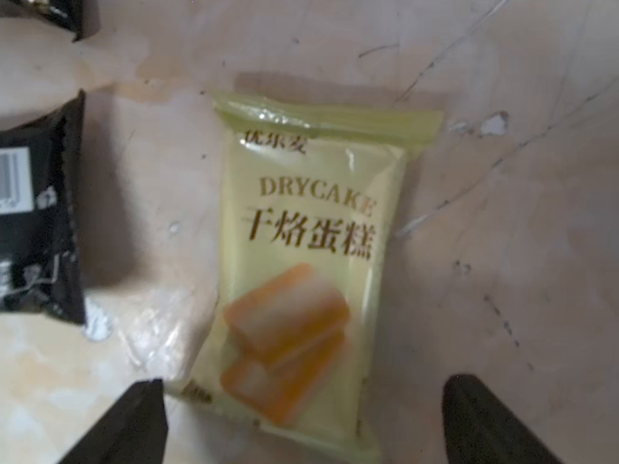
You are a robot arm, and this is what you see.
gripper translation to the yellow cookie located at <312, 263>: Right 0 cm, then up 3 cm, then forward 1 cm
